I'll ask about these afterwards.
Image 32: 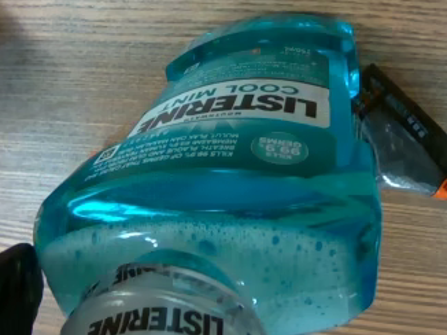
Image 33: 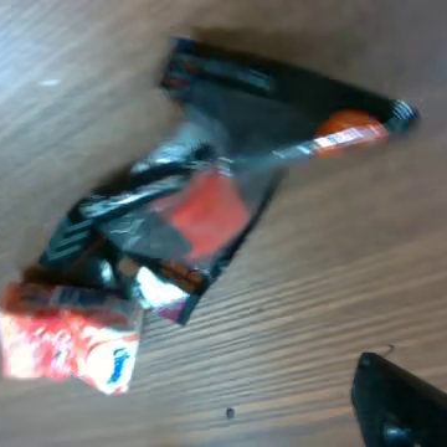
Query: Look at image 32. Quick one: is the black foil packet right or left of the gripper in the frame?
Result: right
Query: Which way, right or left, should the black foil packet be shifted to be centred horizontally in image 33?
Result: right
